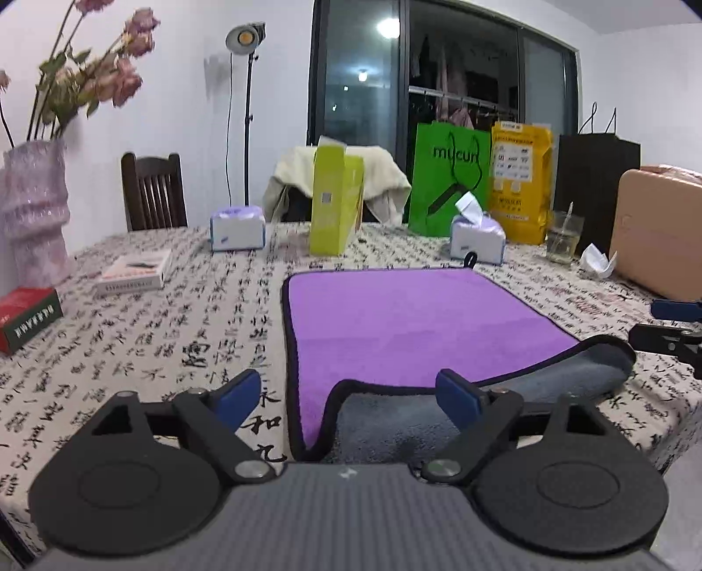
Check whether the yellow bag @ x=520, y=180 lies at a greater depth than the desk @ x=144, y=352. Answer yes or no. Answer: yes
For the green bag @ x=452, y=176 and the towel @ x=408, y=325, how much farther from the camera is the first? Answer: 38.8 cm
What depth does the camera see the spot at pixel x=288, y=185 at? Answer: 141.7 cm
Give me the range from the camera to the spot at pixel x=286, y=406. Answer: 20.7 cm
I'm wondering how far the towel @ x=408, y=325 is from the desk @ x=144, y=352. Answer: 25.5 cm
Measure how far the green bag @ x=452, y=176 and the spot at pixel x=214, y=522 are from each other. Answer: 78.2 cm
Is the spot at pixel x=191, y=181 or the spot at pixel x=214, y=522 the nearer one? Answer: the spot at pixel x=214, y=522
